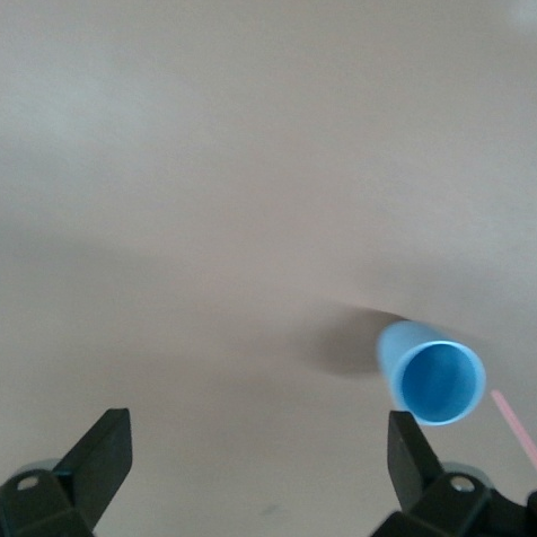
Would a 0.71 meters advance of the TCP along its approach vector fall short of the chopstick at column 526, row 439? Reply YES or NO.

NO

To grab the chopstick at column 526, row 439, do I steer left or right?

right

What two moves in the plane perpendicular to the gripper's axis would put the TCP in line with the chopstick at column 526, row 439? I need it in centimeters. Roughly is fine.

right 28 and down 15

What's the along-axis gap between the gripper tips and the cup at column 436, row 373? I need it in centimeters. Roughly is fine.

26

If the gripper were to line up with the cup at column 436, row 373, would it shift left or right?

right

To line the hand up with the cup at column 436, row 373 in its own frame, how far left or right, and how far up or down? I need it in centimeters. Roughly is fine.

right 15 and down 6

